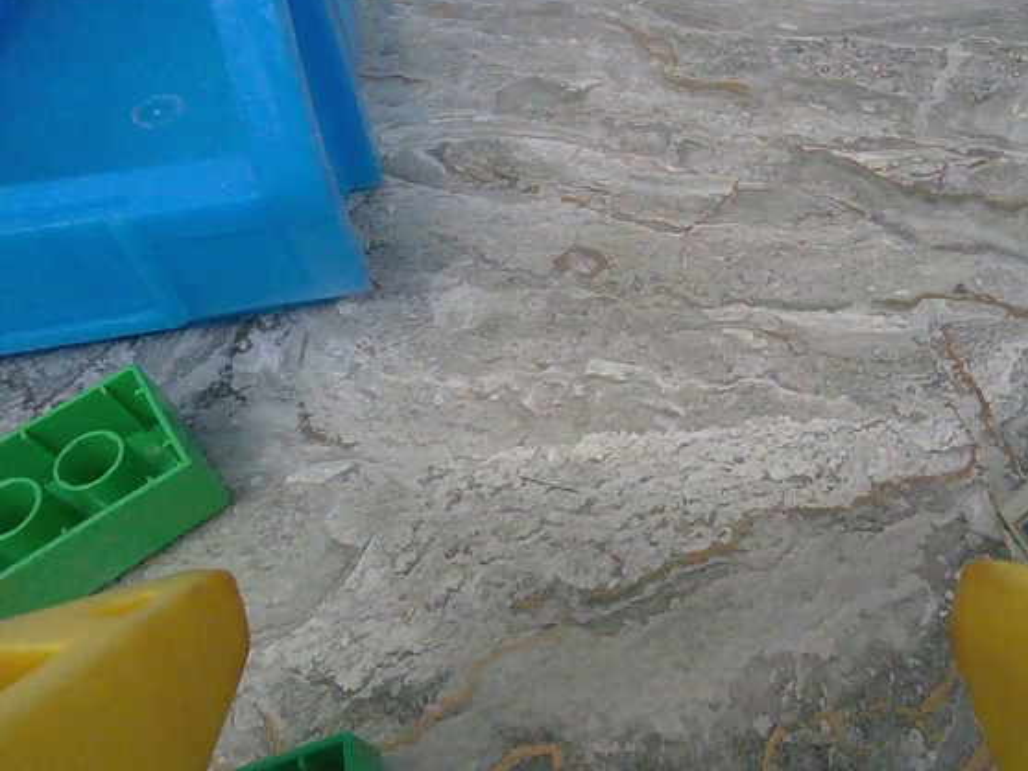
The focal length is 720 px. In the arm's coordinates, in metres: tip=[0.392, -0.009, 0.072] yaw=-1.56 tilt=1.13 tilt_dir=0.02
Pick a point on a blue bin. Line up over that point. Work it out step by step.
Blue bin: at (187, 135)
Spot straight below the gripper: (606, 699)
Gap right in the image ≈ -0.132 m
Gap up in the image ≈ 0.165 m
Image right, in the arm's axes = (cos(yaw), sin(yaw)) = (cos(-1.56), sin(-1.56)) = (0.011, -1.000)
Image up, in the arm's axes = (-sin(yaw), cos(yaw)) = (1.000, 0.011)
Move = gap right × image right + gap up × image up = -0.132 × (0.011, -1.000) + 0.165 × (1.000, 0.011) = (0.164, 0.134) m
Goal = tip + move = (0.392, -0.009) + (0.164, 0.134) = (0.556, 0.125) m
Distance to move = √(0.164² + 0.134²) = 0.212 m
Lined up already (within 0.02 m)? 0.212 ≥ 0.02, so no
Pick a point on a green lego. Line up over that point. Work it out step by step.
Green lego: at (107, 476)
Spot straight below the gripper: (606, 699)
Gap right in the image ≈ -0.097 m
Gap up in the image ≈ 0.035 m
Image right, in the arm's axes = (cos(yaw), sin(yaw)) = (cos(-1.56), sin(-1.56)) = (0.011, -1.000)
Image up, in the arm's axes = (-sin(yaw), cos(yaw)) = (1.000, 0.011)
Move = gap right × image right + gap up × image up = -0.097 × (0.011, -1.000) + 0.035 × (1.000, 0.011) = (0.034, 0.097) m
Goal = tip + move = (0.392, -0.009) + (0.034, 0.097) = (0.426, 0.088) m
Distance to move = √(0.034² + 0.097²) = 0.103 m
Lined up already (within 0.02 m)? 0.103 ≥ 0.02, so no
